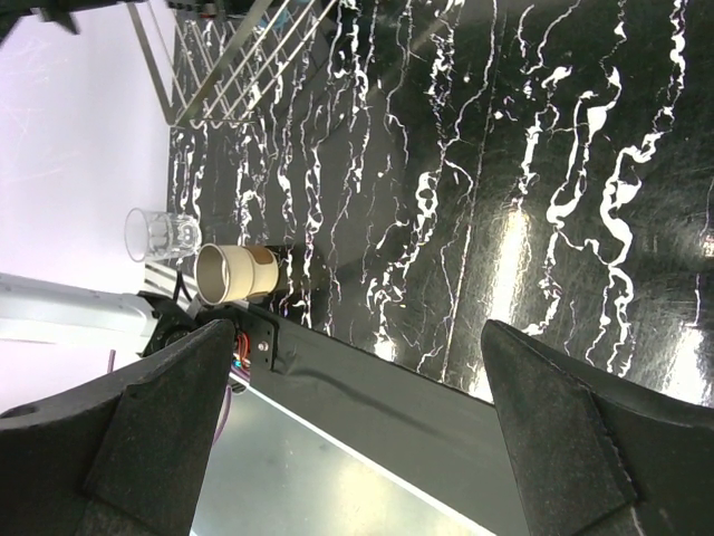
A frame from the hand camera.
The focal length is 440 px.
**Question:** Estimate how far the beige cup sits to the left or right of the gripper tips. No need to be exact. Reply in plain English.
**Answer:** Looks like 15 centimetres left.

**Question:** How much more must the gripper move forward for its fingers to be level with the beige cup? No need to be exact. Reply in plain English.
**Answer:** About 26 centimetres.

